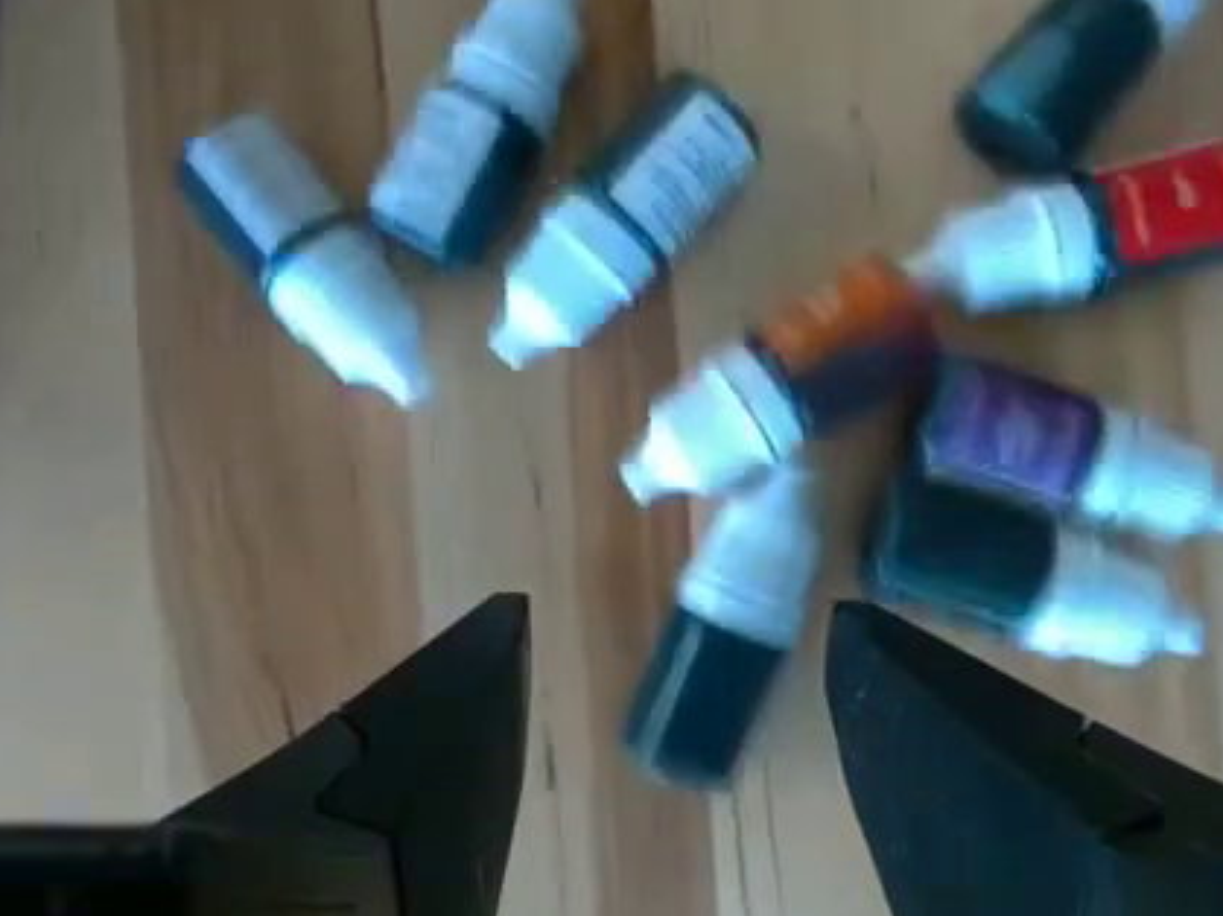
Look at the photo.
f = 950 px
### Answer true or false: the dark bottle at (1113, 18) is to the right of the white cap at (582, 269).
true

### Between the claim that the dark bottle at (1113, 18) is further left than the white cap at (582, 269) and the claim that the white cap at (582, 269) is further left than the dark bottle at (1113, 18), which is correct, the second claim or the first claim?
the second claim

